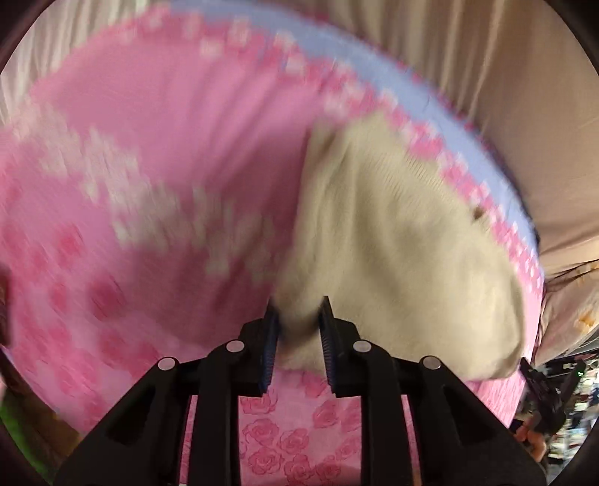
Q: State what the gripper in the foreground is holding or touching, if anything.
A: Its parted jaws are at the edge of a beige cloth, but it isn't clear whether they're gripping it.
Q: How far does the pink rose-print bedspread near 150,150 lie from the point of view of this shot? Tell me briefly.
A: About 16.7 cm from the camera.
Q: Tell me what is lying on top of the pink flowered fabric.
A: A beige piece of cloth is lying on the pink flowered fabric.
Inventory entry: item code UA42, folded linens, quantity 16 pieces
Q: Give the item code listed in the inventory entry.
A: UA42
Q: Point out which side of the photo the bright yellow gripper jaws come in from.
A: The bottom, but they're black, not yellow.
